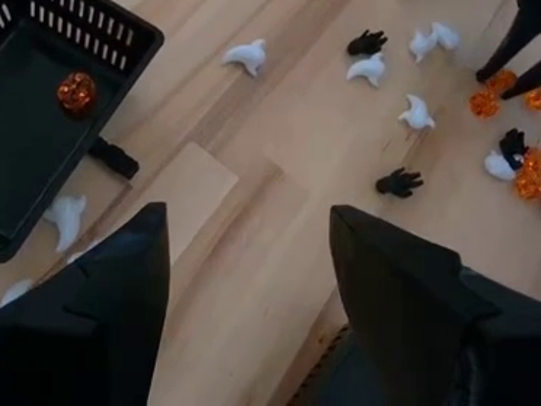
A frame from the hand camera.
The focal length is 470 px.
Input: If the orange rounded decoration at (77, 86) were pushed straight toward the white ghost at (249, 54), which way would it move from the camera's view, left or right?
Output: right
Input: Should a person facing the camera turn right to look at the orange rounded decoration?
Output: yes
